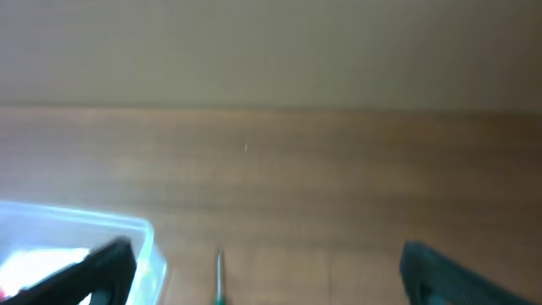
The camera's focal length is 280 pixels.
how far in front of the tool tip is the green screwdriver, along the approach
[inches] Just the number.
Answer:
6.9
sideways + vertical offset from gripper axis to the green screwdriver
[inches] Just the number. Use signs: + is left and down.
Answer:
(2.5, 8.5)
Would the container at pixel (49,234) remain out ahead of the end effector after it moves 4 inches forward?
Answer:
Yep
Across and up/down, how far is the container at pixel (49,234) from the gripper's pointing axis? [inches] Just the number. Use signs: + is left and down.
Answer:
(12.1, 7.6)
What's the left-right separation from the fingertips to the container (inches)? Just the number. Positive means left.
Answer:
12.1
